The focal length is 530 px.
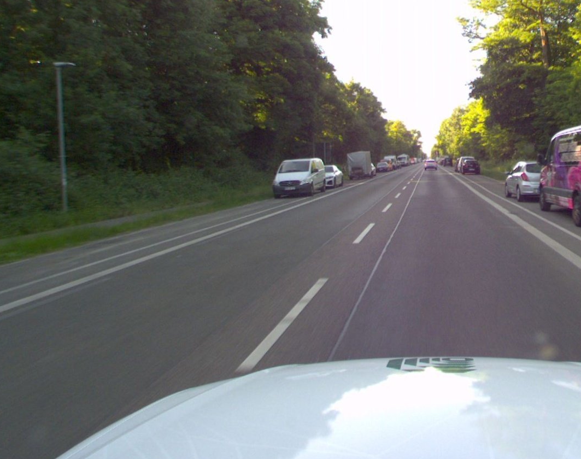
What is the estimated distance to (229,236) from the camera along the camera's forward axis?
1224 cm

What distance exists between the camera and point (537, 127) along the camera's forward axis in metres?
38.5

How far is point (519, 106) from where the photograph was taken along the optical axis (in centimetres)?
4064

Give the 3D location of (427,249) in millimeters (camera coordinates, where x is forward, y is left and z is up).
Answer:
(8729, -2317, -352)

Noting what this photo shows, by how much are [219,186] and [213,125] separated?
12.8ft

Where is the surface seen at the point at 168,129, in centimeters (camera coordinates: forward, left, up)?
(3046, 616, 537)

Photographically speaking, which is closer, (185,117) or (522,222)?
(522,222)

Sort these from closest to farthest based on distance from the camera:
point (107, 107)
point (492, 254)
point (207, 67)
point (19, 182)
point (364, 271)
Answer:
point (364, 271) < point (492, 254) < point (19, 182) < point (107, 107) < point (207, 67)

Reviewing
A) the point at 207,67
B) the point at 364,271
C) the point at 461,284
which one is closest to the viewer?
the point at 461,284

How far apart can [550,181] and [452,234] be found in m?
4.96

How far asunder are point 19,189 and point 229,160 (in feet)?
63.6

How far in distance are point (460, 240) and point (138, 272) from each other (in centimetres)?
530

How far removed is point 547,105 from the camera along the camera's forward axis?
3720cm

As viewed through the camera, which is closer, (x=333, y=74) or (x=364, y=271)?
(x=364, y=271)

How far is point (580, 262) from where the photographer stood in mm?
7089

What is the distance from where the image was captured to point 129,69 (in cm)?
2510

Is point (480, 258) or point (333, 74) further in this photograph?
point (333, 74)

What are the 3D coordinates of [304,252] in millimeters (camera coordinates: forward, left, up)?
(9163, -308, -371)

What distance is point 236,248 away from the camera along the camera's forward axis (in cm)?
1033

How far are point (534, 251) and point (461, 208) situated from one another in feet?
26.0

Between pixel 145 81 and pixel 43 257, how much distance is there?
58.6ft

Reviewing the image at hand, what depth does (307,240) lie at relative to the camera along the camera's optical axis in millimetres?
10835

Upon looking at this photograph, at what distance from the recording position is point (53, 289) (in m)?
8.15
